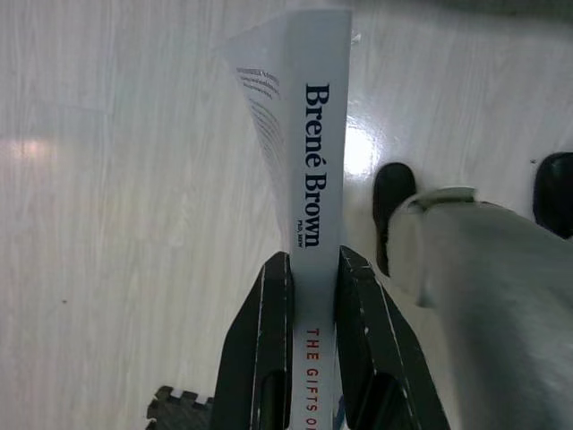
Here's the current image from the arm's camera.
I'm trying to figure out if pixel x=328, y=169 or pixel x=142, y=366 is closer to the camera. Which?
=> pixel x=328, y=169
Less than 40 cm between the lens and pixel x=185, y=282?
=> nope
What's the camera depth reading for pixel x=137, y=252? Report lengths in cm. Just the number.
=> 81.8
